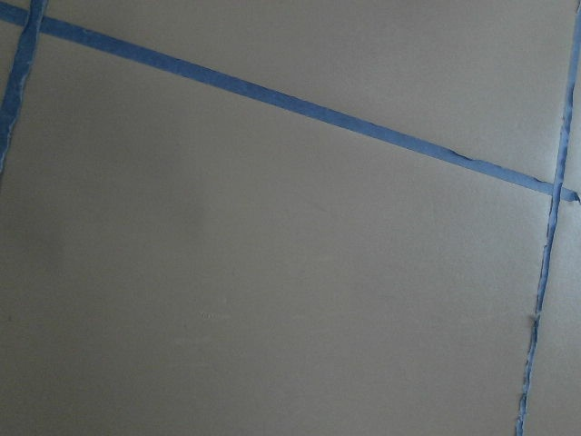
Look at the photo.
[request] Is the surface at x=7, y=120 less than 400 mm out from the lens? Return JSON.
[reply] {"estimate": true}
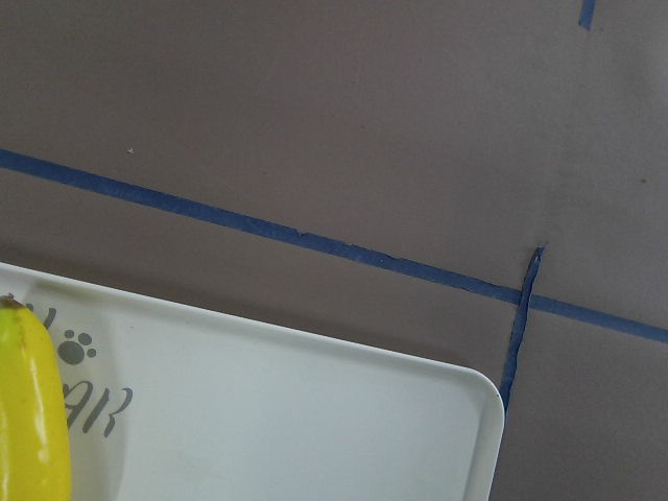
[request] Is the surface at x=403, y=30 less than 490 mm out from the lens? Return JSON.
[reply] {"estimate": true}
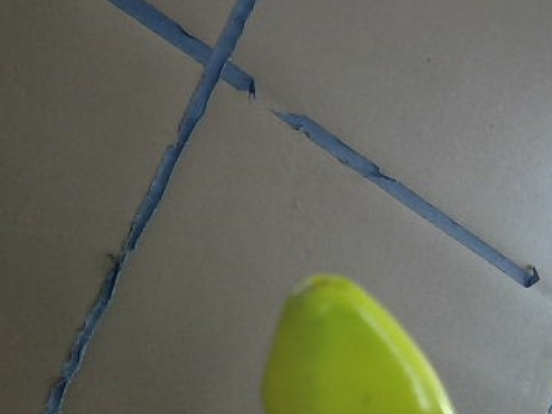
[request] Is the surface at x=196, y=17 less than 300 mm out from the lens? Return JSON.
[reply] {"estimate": false}
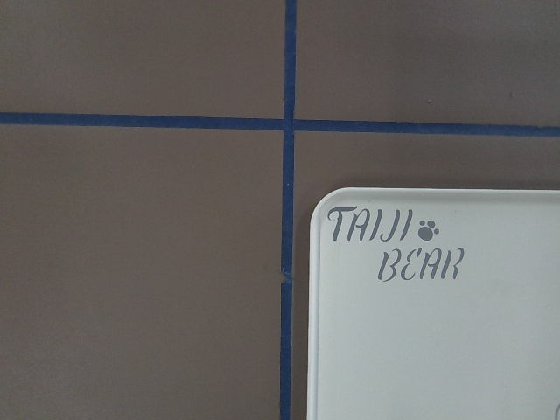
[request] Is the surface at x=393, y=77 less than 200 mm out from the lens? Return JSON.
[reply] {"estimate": false}
